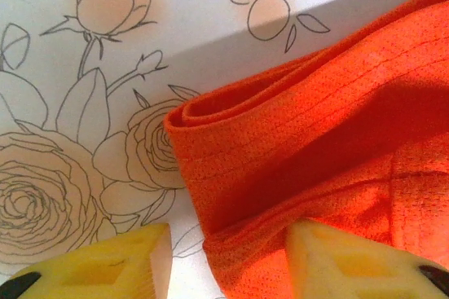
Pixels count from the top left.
L/R offset from the gripper to the cloth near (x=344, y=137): 0.033m to the right
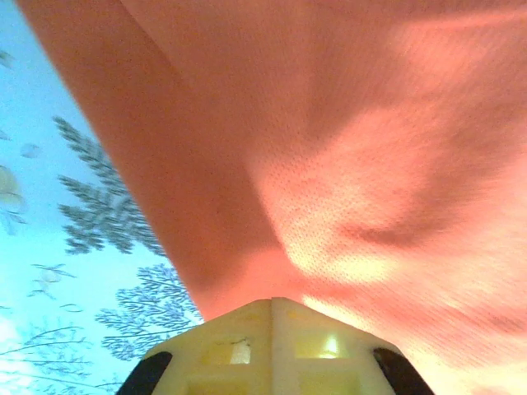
L/R offset from the gripper to the wrinkly orange-red t-shirt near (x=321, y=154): 0.015m to the right
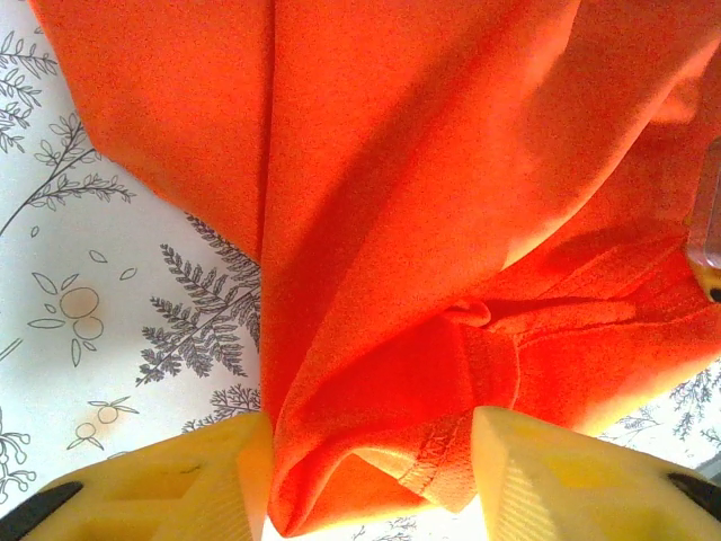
L/R offset from the gripper to the cloth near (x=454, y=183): 0.032m to the right
